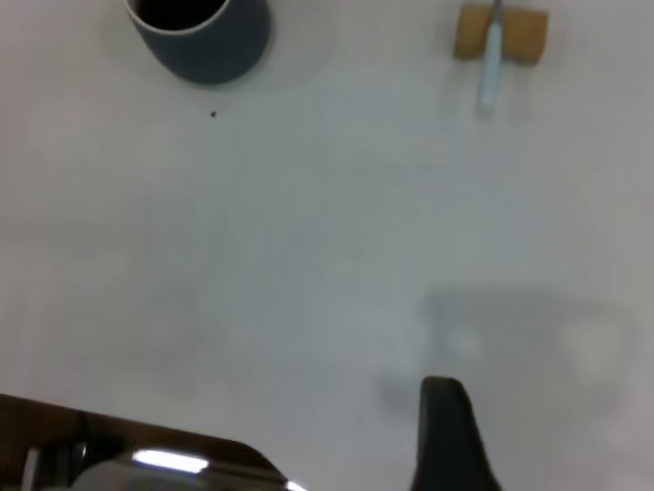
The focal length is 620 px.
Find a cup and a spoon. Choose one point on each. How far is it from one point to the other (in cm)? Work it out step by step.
Cup: pixel (204, 42), depth ~ 43.3 cm
Spoon: pixel (492, 61), depth ~ 45.3 cm
Gap across the image ~ 20.4 cm
Depth gap = 45.3 - 43.3 = 2.0 cm
Total distance = sqrt(gap across the image**2 + depth gap**2) = sqrt(20.4**2 + 2.0**2) = 20.5 cm
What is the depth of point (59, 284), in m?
0.49
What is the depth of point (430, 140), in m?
0.48
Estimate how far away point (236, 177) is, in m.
0.49
